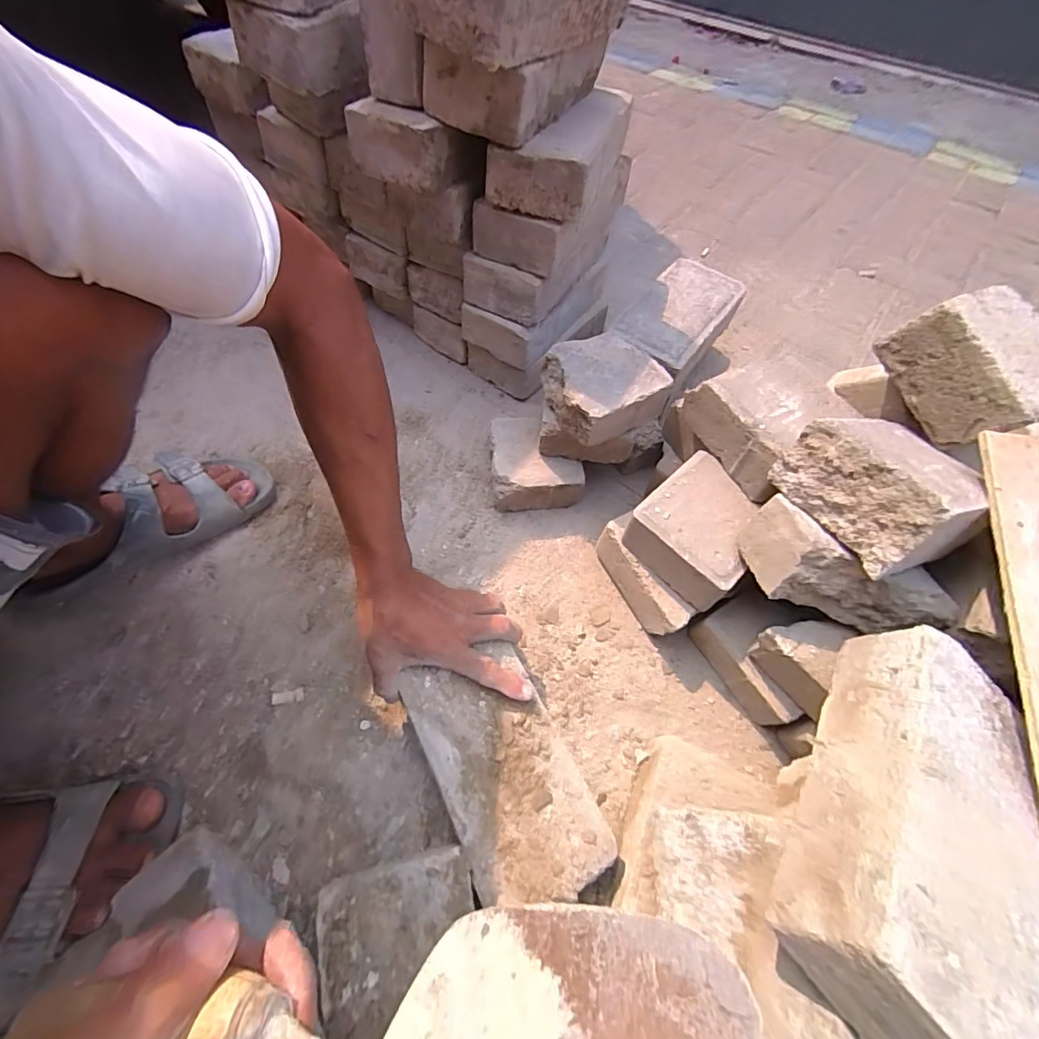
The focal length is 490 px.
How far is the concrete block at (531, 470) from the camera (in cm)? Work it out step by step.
Opposite edges: (490, 470), (584, 470)
True size ≈ 11.7 cm
Size in pixels = 584 - 490 = 94 px
Depth = focal length · true size / size in pixels = 490 · 11.7 / 94 = 61.0 cm
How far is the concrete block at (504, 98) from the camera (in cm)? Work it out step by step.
Opposite edges: (422, 81), (598, 76)
True size ≈ 17.8 cm
Size in pixels = √((598 - 422)² + (81 - 76)²) = 176 px
Depth = focal length · true size / size in pixels = 490 · 17.8 / 176 = 49.6 cm
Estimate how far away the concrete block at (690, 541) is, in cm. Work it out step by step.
Opposite edges: (649, 494), (738, 582)
True size ≈ 12.5 cm
Size in pixels = √((738 - 649)² + (582 - 494)²) = 125 px
Depth = focal length · true size / size in pixels = 490 · 12.5 / 125 = 49.0 cm
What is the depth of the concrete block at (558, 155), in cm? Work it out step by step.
Opposite edges: (484, 198), (631, 116)
True size ≈ 18.3 cm
Size in pixels = √((631 - 484)² + (198 - 116)²) = 168 px
Depth = focal length · true size / size in pixels = 490 · 18.3 / 168 = 53.4 cm
